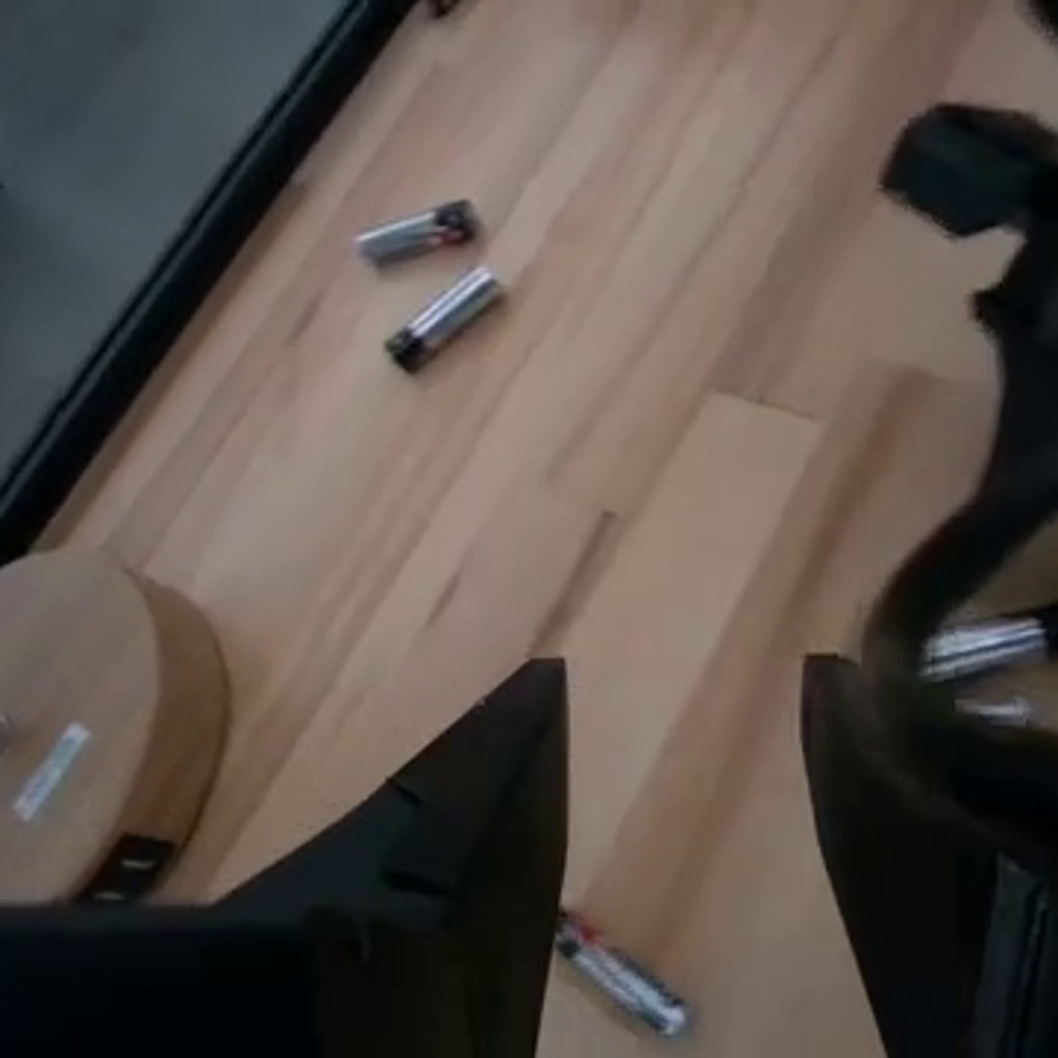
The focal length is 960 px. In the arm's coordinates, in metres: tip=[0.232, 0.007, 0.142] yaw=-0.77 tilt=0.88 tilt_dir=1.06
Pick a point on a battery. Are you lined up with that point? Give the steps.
Battery: at (445, 224)
Going straight down, the gripper lands at: (811, 888)
Gap right in the image ≈ -0.112 m
Gap up in the image ≈ 0.252 m
Image right, in the arm's axes = (cos(yaw), sin(yaw)) = (cos(-0.77), sin(-0.77)) = (0.718, -0.696)
Image up, in the arm's axes = (-sin(yaw), cos(yaw)) = (0.696, 0.718)
Move = gap right × image right + gap up × image up = -0.112 × (0.718, -0.696) + 0.252 × (0.696, 0.718) = (0.095, 0.259) m
Target = tip + move = (0.232, 0.007) + (0.095, 0.259) = (0.327, 0.266) m
Distance to move = √(0.095² + 0.259²) = 0.276 m
Lined up (within 0.02 m)? 0.276 ≥ 0.02, so no
